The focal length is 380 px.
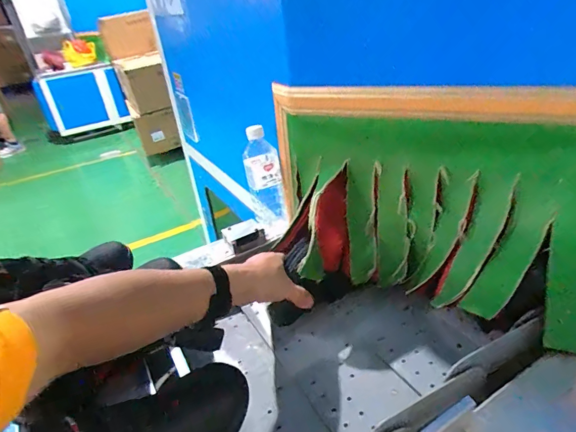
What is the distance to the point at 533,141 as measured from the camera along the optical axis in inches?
20.27

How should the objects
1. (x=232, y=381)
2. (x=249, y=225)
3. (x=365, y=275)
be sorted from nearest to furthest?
(x=232, y=381) → (x=365, y=275) → (x=249, y=225)

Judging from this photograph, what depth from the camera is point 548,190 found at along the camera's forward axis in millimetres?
508

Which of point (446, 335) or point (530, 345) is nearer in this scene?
point (530, 345)

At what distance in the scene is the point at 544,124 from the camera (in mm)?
508

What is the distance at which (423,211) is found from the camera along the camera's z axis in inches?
24.53

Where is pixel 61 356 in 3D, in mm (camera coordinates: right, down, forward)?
(-205, 127, 346)

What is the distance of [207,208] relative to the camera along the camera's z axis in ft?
4.954

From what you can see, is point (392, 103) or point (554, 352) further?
point (392, 103)

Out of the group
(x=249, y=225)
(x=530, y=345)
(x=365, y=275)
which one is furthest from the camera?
(x=249, y=225)

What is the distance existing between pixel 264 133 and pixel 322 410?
0.484 meters

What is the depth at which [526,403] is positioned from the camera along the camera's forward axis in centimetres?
43.8

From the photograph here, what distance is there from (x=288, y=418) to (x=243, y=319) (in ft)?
0.747

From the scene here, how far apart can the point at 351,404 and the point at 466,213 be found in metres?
0.319

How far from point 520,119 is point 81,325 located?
0.582m

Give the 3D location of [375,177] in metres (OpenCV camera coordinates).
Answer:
(0.147, -0.065, 0.638)

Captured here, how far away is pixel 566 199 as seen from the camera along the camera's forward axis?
496mm

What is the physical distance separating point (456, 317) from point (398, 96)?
0.338 meters

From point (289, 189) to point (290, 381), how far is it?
36.6cm

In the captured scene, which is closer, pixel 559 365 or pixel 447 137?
pixel 559 365

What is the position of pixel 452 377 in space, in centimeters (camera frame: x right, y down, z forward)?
(19.5, 19.1, 45.3)

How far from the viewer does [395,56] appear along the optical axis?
0.823 metres

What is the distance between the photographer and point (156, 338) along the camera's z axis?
0.422 m
